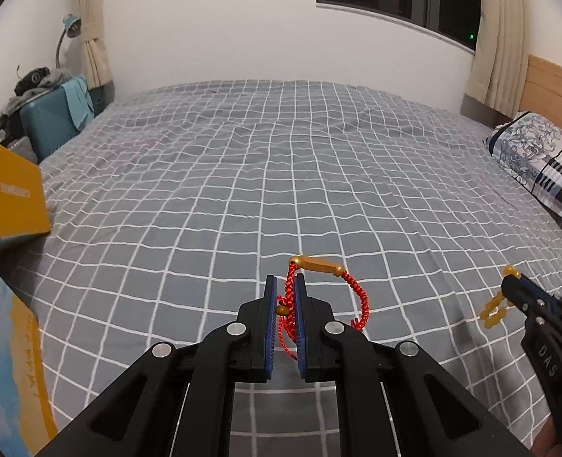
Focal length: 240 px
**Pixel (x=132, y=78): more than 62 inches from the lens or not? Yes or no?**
No.

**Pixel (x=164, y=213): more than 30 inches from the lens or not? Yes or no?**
No.

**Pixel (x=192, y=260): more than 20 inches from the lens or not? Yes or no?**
No.

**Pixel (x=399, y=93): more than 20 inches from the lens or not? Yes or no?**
Yes.

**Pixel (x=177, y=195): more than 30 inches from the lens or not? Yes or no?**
No.

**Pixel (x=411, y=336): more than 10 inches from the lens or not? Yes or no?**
No.

